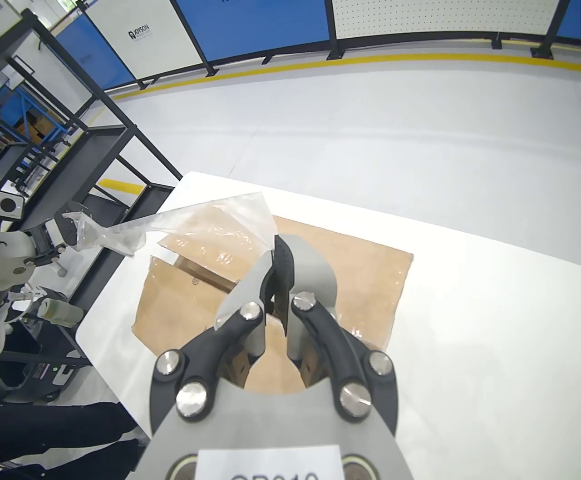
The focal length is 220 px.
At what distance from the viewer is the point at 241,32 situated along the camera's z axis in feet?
6.262

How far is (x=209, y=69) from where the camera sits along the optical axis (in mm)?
2305

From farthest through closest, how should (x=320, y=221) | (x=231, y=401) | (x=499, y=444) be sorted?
(x=320, y=221), (x=499, y=444), (x=231, y=401)

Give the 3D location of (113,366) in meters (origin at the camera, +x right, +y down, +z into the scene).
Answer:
(-0.365, 0.276, 0.457)

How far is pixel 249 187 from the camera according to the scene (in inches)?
23.53

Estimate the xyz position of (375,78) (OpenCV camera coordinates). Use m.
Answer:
(0.684, -1.182, 1.566)

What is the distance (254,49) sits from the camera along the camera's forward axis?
2.016 metres

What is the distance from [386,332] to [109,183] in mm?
2340

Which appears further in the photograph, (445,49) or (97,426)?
(445,49)

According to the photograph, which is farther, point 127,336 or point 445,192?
point 445,192

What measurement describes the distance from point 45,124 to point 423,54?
395.1 centimetres

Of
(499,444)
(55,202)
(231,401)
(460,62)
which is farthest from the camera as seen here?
(460,62)

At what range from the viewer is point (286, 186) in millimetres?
1276

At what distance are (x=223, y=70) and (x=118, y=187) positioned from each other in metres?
1.726

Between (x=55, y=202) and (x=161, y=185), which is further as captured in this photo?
(x=161, y=185)

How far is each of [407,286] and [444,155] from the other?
3.584ft

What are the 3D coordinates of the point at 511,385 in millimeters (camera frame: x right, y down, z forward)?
(310, 199, 268)

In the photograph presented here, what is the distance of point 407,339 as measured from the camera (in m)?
0.333

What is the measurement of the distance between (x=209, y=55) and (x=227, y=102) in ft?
2.469

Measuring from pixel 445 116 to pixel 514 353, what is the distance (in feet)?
4.668

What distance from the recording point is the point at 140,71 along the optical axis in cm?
256.7

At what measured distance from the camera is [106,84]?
9.157ft

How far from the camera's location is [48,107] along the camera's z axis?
2342mm
